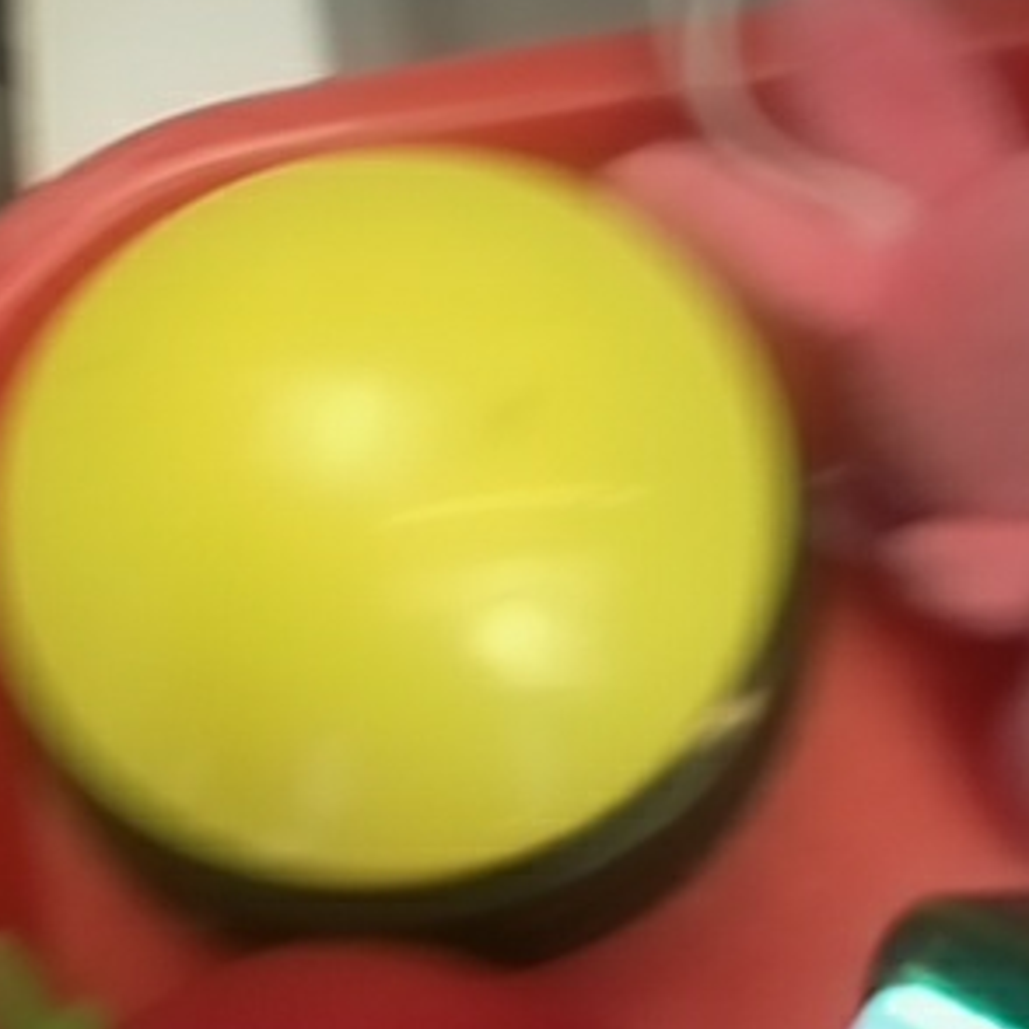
check: width of the yellow button < 100 millimeters? Write 1 for yes and 0 for no. 1
